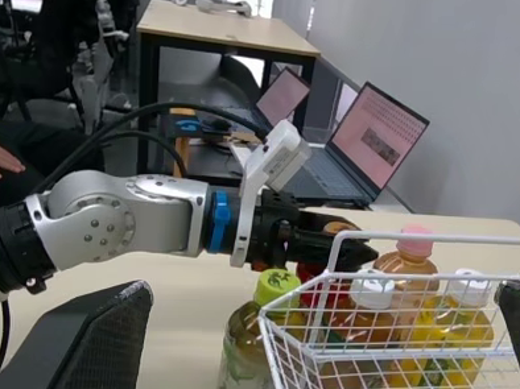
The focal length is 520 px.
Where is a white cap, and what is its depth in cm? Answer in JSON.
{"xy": [372, 293], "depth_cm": 34.0}
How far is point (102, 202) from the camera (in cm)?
33.8
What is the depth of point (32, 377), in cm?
6.3
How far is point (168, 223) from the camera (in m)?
0.367
